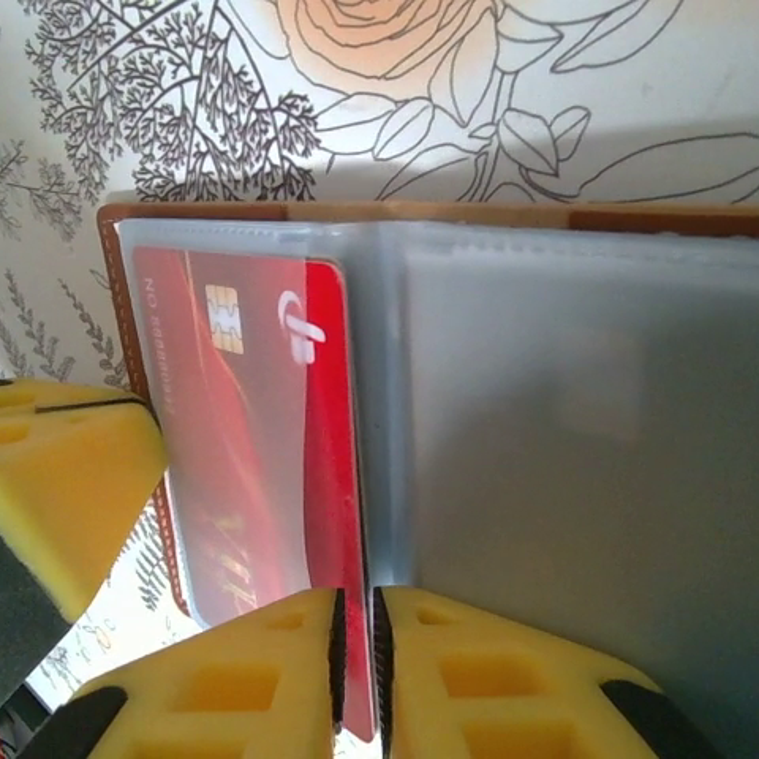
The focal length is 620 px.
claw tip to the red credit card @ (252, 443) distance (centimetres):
3
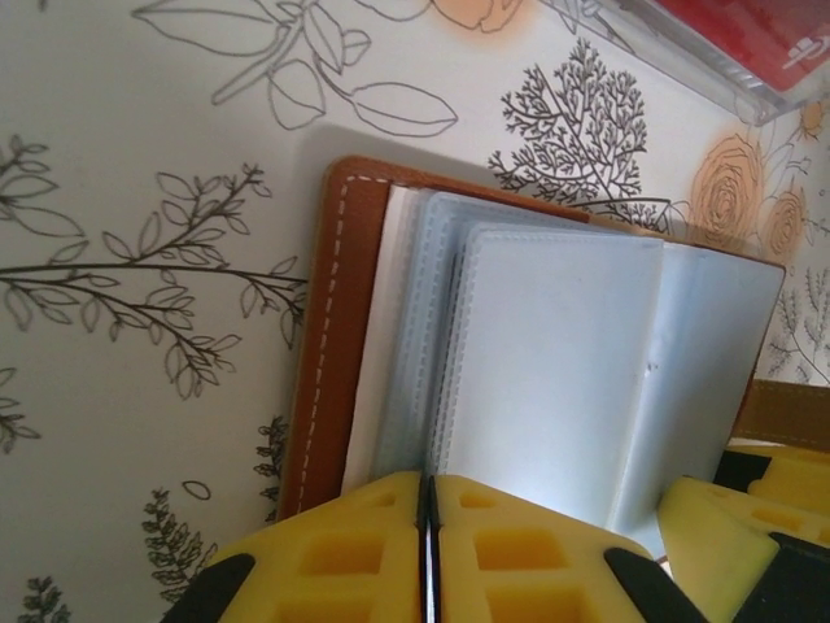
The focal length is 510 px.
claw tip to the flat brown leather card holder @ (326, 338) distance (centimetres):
4
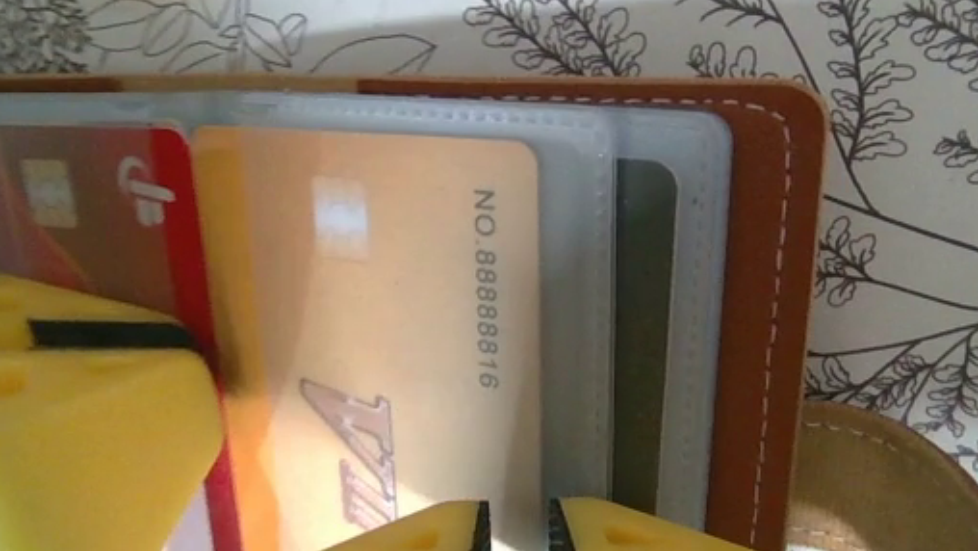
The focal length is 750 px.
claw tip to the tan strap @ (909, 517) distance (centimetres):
5
